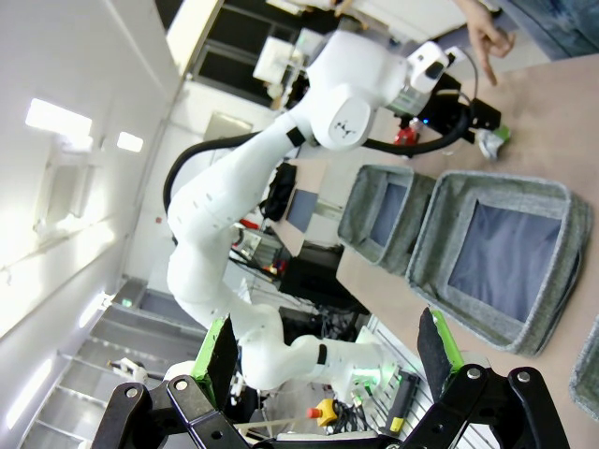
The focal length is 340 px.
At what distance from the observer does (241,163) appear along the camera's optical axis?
53.2 cm

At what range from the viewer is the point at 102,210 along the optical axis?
388.7 centimetres

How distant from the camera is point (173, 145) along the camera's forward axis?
555.1 centimetres

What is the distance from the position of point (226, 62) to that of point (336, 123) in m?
5.50

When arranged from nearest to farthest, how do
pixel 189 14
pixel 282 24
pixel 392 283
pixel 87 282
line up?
pixel 392 283, pixel 87 282, pixel 189 14, pixel 282 24

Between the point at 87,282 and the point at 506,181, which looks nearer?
the point at 506,181

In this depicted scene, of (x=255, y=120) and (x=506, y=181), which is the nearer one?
(x=506, y=181)

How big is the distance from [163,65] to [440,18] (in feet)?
13.20

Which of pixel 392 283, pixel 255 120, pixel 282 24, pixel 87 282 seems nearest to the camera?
pixel 392 283

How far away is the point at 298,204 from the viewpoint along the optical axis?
7.652 feet

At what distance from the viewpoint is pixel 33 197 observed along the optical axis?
203.2 cm

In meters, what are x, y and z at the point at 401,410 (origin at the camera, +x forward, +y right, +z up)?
(0.729, 0.238, -0.432)

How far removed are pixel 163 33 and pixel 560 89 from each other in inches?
191.33

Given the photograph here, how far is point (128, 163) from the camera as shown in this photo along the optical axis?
448.4 centimetres

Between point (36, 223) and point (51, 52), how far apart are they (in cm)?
134.1

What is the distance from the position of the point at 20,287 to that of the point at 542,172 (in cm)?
304.6

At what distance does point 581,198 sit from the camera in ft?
1.15

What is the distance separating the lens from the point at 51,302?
2.71 metres

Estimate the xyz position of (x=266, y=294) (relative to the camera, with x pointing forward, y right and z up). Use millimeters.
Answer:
(3028, -329, -555)

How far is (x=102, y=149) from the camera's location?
3.31 m

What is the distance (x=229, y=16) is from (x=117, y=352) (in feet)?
17.46

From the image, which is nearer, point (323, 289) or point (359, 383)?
point (359, 383)

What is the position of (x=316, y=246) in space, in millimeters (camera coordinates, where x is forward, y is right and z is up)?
(2156, 88, -88)
